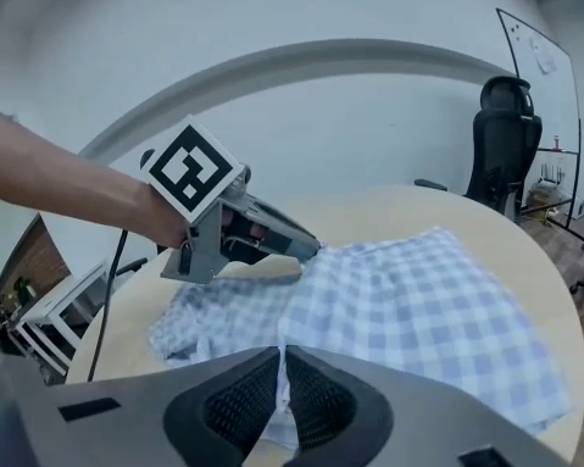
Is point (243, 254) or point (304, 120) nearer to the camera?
point (243, 254)

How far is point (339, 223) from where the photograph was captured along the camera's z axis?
406 millimetres

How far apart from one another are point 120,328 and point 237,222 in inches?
12.86

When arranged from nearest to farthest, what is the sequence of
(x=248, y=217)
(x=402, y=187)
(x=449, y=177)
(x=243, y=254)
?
1. (x=248, y=217)
2. (x=243, y=254)
3. (x=402, y=187)
4. (x=449, y=177)

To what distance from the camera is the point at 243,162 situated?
1.03 meters

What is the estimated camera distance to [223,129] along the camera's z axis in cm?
95.7

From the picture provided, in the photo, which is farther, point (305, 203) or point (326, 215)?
point (305, 203)

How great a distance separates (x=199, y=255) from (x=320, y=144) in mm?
1049

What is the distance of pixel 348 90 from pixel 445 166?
2.895 feet

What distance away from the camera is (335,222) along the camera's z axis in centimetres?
41.9

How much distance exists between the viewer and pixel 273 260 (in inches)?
12.79

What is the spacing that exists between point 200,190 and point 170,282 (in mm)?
322

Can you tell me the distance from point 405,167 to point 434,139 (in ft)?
1.08

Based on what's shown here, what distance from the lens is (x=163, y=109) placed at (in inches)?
33.91

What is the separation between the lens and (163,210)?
0.15 metres

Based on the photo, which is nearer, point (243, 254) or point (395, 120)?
point (243, 254)

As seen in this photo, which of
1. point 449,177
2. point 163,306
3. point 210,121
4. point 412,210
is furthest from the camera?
point 449,177

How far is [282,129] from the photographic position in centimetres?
99.1

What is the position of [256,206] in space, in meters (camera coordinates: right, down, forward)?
(-0.038, -0.029, 0.198)

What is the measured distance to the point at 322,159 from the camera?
1.06m

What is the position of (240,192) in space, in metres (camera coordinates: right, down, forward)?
(-0.051, -0.042, 0.183)

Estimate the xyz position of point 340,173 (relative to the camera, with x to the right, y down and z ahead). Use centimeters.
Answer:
(29.7, -36.8, 110.3)

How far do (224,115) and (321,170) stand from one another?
2.089 feet
